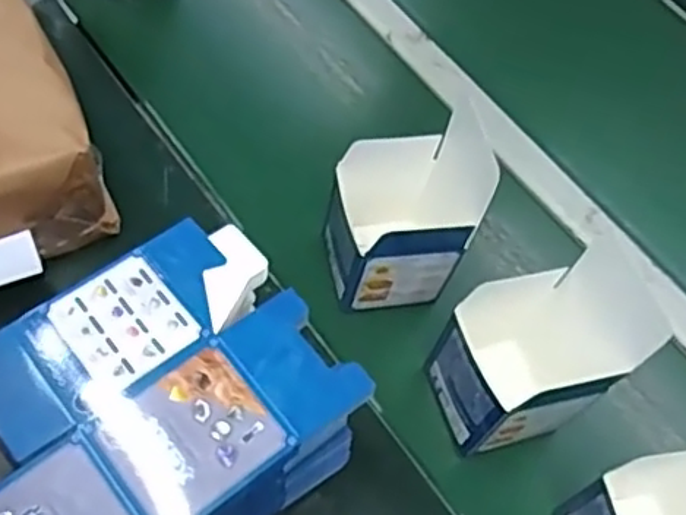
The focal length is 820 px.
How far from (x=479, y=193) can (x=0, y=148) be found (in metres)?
0.338

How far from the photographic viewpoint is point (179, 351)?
46.4 centimetres

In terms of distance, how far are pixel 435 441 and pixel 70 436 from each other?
308 mm

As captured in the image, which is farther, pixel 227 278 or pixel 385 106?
pixel 385 106

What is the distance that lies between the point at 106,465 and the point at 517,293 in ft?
1.075

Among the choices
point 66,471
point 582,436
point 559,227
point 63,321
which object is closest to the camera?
point 66,471

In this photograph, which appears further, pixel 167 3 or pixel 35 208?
pixel 167 3

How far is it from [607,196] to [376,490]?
366 millimetres

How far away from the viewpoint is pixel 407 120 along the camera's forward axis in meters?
0.764

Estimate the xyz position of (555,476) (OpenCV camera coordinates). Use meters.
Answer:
(0.161, 0.166, 0.634)

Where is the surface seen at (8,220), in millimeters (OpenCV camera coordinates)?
(-243, -27, 583)

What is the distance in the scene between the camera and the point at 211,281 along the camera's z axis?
19.30 inches

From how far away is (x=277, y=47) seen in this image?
790mm

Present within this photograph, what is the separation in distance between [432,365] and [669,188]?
320 millimetres

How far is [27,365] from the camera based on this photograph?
0.452m

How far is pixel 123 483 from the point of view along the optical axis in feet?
1.405

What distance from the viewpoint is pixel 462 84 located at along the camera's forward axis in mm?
779

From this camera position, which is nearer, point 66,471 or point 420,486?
point 66,471

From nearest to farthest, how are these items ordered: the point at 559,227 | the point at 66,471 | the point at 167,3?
the point at 66,471 < the point at 559,227 < the point at 167,3

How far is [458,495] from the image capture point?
0.626 metres

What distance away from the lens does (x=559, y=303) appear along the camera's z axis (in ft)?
1.941

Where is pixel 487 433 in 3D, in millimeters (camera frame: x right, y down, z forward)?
(102, 124, 583)

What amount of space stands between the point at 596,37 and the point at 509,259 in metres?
0.283
